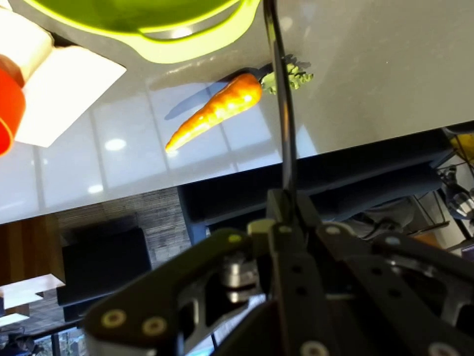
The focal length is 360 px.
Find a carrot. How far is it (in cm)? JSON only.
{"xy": [238, 95], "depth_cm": 42.6}
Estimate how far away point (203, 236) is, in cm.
222.9
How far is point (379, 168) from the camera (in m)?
2.079
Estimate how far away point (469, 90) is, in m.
0.701
